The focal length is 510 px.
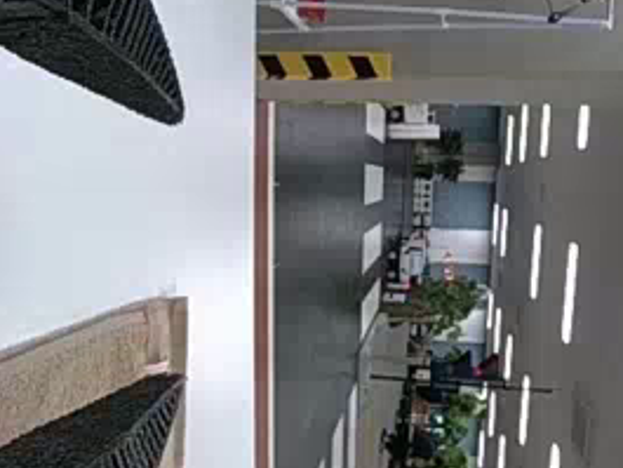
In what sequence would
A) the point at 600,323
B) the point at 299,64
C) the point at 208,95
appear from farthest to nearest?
the point at 600,323 > the point at 299,64 > the point at 208,95

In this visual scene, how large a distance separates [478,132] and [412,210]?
6.528 feet

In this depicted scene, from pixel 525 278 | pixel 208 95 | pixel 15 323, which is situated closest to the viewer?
pixel 15 323

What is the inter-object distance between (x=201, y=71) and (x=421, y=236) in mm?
9888

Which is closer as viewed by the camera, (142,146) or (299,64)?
(142,146)

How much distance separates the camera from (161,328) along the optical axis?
43.0 centimetres

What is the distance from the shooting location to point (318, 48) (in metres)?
2.093

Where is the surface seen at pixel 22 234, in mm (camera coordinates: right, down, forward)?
(-159, 0, 307)

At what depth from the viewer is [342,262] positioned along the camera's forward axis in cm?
553.4

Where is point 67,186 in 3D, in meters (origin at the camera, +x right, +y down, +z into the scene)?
(-0.149, -0.029, 0.338)

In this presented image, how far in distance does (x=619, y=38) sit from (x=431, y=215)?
328.93 inches

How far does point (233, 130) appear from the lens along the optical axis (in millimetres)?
564

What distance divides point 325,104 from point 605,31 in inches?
113.74

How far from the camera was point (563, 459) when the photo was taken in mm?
5903

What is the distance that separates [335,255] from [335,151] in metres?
1.027

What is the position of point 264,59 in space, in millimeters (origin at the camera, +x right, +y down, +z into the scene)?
(-185, -718, 2166)

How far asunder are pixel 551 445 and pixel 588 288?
259.1cm

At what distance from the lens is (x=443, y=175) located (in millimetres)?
9927

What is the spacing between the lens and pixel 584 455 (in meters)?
5.114

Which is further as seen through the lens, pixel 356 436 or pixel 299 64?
pixel 356 436

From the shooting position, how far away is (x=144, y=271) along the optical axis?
0.420 m

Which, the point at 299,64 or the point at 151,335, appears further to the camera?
the point at 299,64

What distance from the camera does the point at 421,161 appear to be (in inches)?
393.73
